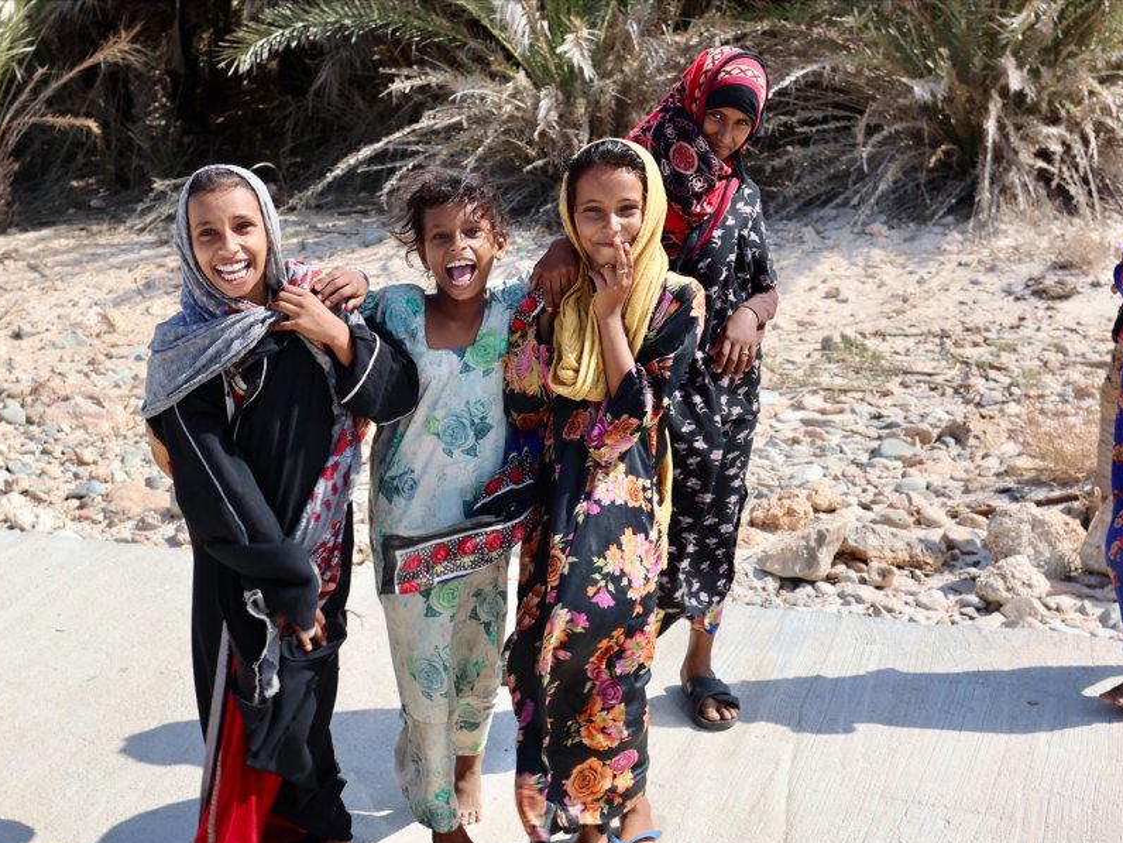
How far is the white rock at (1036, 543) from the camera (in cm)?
447.7
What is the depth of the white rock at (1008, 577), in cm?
424.6
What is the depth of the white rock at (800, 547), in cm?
445.7
